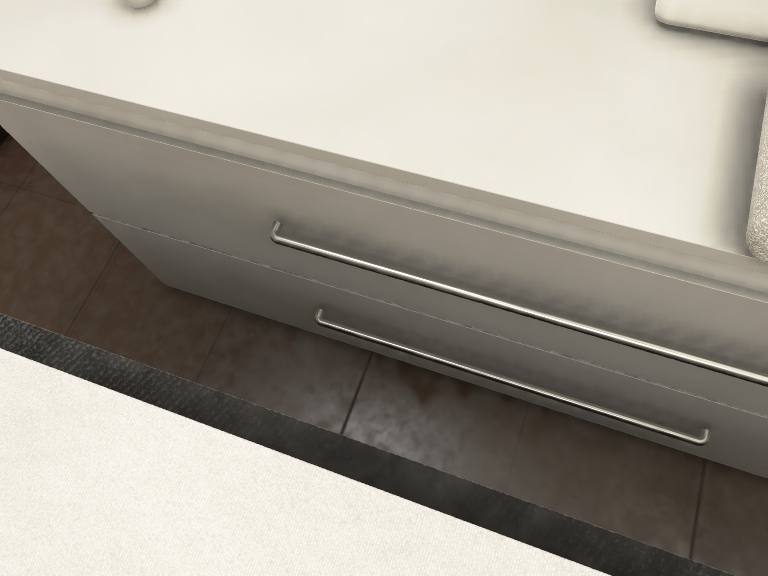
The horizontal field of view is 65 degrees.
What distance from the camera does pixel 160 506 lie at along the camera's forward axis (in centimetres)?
58.7

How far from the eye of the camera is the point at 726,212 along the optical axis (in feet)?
2.05

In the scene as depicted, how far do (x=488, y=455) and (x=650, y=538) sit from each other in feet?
1.24

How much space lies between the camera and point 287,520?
0.57 metres

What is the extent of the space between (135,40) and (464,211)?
0.49m

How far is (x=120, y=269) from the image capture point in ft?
5.49

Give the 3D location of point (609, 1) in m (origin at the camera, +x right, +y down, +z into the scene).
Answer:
(0.283, -0.360, 0.754)

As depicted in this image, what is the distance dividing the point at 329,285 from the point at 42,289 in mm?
994

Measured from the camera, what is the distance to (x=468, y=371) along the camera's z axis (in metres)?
1.19

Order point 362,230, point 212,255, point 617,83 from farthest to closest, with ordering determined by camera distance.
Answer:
point 212,255 → point 362,230 → point 617,83

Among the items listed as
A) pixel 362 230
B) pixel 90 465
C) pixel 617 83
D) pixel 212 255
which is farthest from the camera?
pixel 212 255

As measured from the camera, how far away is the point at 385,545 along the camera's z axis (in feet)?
1.82

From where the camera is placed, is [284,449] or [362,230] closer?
[284,449]

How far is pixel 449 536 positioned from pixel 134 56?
698 mm

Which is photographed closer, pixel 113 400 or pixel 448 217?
pixel 113 400

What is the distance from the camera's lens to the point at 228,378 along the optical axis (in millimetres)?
1517

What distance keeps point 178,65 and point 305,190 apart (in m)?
0.23

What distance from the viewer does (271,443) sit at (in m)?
0.72

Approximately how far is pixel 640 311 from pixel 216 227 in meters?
0.71

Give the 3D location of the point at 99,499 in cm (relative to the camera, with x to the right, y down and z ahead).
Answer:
(-28.2, 21.0, 59.5)

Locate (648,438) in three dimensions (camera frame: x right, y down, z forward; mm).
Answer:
(580, 330, 1316)

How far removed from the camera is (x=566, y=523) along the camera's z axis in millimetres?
660
